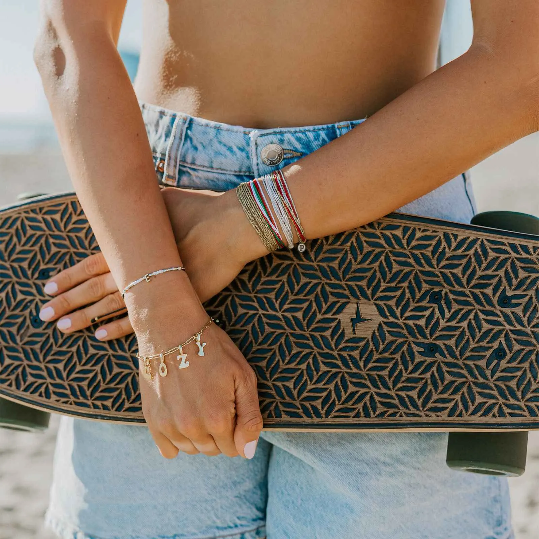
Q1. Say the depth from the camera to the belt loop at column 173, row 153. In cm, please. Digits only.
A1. 68.1

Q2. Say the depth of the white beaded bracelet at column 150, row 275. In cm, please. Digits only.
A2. 61.4

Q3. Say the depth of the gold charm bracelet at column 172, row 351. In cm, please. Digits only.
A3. 60.2

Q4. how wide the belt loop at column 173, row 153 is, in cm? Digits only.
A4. 1.1

